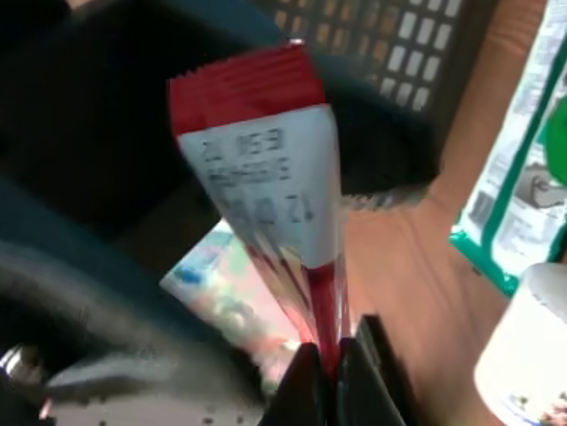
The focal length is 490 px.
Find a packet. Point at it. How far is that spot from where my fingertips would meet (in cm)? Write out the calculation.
Where the fingertips would meet: at (320, 380), depth ≈ 9.5 cm
Packet: at (251, 114), depth ≈ 8.1 cm
Ahead = object depth - fingertip depth = 8.1 - 9.5 = -1.4 cm
Right of the fingertips ≈ -1.1 cm
Down from the fingertips ≈ -4.9 cm
Straight-line distance = √(ahead² + right² + down²) = √((-1.4)² + (-1.1)² + (-4.9)²) = 5.2 cm
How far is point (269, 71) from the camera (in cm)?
8.2
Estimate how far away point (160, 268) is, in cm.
14.1
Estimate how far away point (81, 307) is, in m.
0.073
